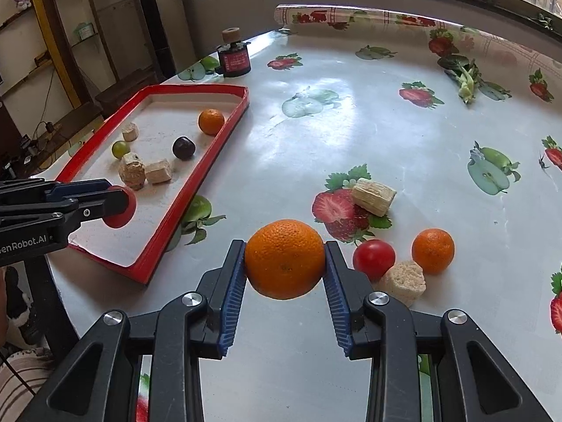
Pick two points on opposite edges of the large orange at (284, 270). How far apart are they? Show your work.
True size ~ 3.4 cm
Opposite edges: (281, 219), (287, 300)
Apparent size = sqrt((287 - 281)**2 + (300 - 219)**2) = 81 px
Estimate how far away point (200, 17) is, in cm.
181.9
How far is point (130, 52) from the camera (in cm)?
176.7
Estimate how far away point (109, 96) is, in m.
1.34
